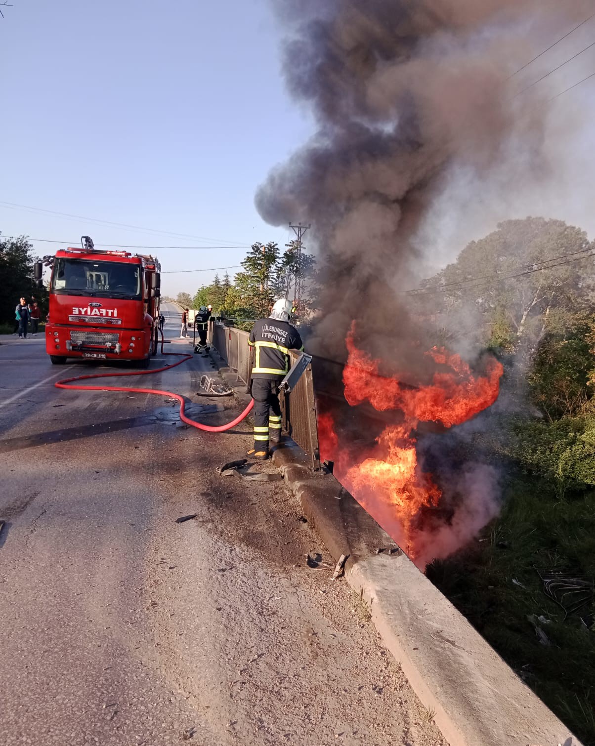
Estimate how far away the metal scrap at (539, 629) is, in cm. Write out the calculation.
Edge pixels: (533, 614), (549, 646)
True span ≈ 34.5 cm
Apparent span = √((549 − 533)² + (646 − 614)²) = 36 px
Focal length ≈ 510 px
Depth = focal length × true span / apparent span = 510 × 34.5 / 36 = 488.8 cm
